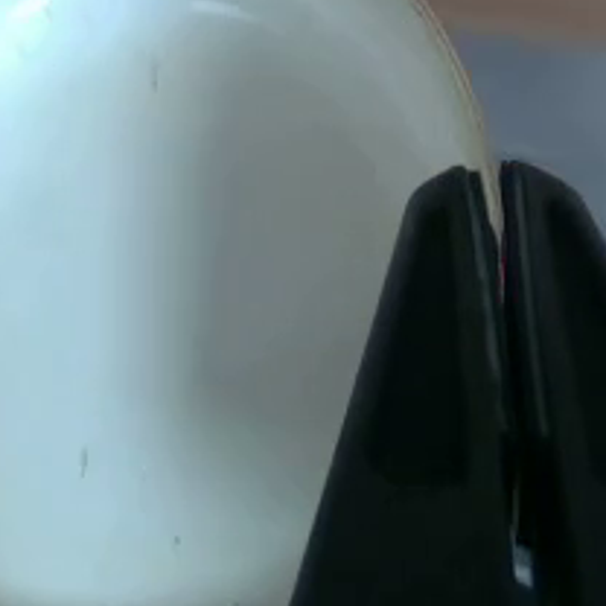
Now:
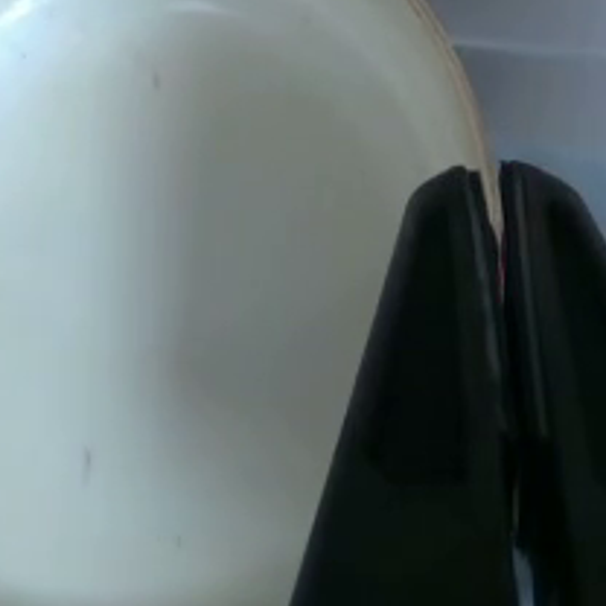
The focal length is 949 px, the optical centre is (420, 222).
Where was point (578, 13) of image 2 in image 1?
out of view
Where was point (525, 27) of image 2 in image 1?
[557, 137]
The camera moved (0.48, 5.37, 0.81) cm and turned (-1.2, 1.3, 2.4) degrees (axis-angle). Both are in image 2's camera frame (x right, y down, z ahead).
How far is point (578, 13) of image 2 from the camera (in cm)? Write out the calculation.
Match in image 1: out of view, so can't triangulate
Depth by eye ≈ 59.9 cm
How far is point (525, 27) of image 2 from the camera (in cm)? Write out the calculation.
Match in image 1: (557, 137)
Lens distortion: small
Corrected for the turn = (557, 137) rotated by (1.2, -1.3, -2.4) degrees = (531, 112)
Shift in y = 112 - 27 = 85 px
Pixels from centre = 112 - 222 = -110 px
Depth = (focal length * move down - pixels from centre * move ahead) / shift = (949 * 5.37 - (-110) * 0.81) / 85 = (5096.13 - (-89.1)) / 85 = 5185.23 / 85 = 61.0 cm
